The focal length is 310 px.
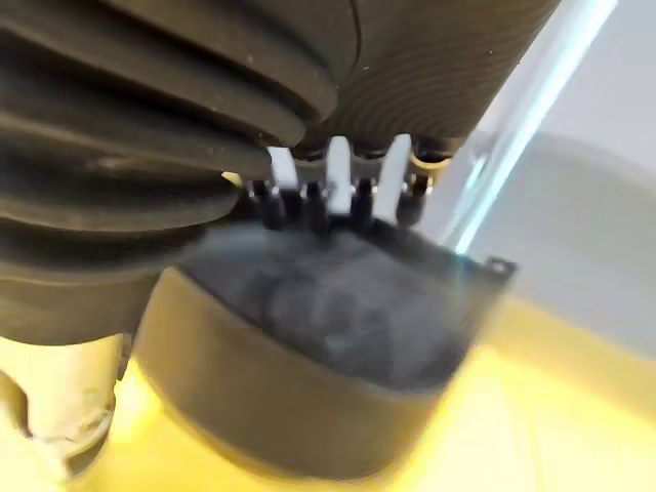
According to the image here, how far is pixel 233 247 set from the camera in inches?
4.11

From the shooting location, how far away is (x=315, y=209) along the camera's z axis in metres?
0.13

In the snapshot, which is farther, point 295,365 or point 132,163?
point 295,365

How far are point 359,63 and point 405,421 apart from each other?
0.10m

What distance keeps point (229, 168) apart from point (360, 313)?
7.2cm

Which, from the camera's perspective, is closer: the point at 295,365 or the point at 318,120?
the point at 318,120

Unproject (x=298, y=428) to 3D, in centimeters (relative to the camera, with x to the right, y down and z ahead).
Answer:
(-0.6, 5.0, 9.1)

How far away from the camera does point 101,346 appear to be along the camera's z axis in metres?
0.09

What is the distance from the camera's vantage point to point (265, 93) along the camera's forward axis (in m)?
0.06

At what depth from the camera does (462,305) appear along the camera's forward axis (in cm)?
12.4

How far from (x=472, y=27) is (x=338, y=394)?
3.92 inches

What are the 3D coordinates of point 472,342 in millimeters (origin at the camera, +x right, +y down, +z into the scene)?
(56, 31, 115)

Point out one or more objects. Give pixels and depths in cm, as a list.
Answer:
- dark housing [338,309]: 11.2 cm

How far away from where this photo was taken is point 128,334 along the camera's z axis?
0.278ft

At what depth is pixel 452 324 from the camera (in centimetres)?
11.3

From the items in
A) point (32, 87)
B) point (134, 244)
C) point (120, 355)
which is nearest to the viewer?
point (32, 87)

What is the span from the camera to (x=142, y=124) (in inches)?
1.91

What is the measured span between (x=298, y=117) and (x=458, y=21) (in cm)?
3.6
